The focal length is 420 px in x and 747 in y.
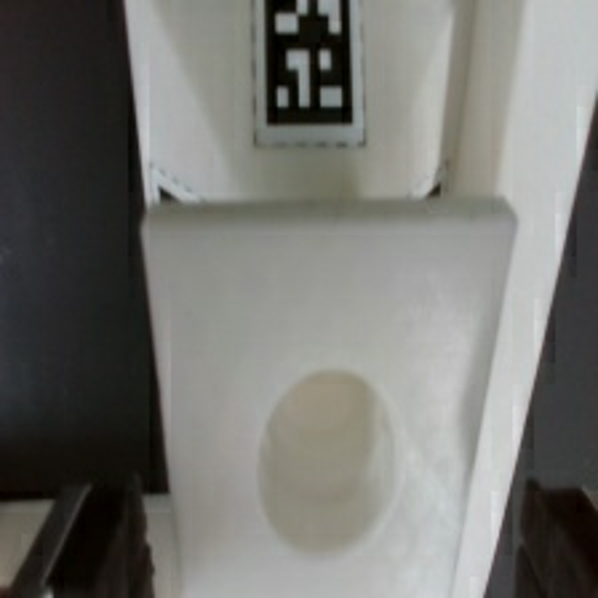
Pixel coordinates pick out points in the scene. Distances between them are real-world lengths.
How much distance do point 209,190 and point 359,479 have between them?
0.052 meters

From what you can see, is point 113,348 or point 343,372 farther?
point 113,348

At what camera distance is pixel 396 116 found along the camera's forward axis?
0.102m

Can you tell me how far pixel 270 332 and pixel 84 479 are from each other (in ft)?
0.376

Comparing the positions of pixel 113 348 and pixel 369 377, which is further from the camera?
pixel 113 348

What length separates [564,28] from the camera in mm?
89

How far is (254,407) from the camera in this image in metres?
0.074

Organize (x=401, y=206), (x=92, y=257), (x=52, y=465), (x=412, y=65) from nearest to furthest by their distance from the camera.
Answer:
(x=401, y=206) < (x=412, y=65) < (x=92, y=257) < (x=52, y=465)

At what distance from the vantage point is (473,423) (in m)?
0.078

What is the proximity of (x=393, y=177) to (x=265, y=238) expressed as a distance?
0.051 meters

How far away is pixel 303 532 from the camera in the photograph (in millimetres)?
85

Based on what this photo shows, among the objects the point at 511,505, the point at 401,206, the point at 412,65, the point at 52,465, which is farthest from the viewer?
the point at 511,505

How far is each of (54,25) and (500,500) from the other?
0.481 feet

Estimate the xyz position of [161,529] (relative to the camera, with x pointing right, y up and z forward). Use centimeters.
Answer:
(-5.0, -4.7, 15.1)

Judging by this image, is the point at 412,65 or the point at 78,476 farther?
the point at 78,476

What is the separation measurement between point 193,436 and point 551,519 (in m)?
0.063

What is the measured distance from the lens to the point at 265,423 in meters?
0.076

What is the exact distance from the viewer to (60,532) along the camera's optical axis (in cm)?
7.0

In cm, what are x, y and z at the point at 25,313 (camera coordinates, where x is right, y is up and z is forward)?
(-8.6, -0.3, 13.0)

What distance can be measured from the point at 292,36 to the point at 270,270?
0.043m

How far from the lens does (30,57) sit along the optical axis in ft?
0.360

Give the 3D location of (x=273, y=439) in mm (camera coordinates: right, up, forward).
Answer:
(-6, -15, 79)

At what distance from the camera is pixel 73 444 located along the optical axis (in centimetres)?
14.6
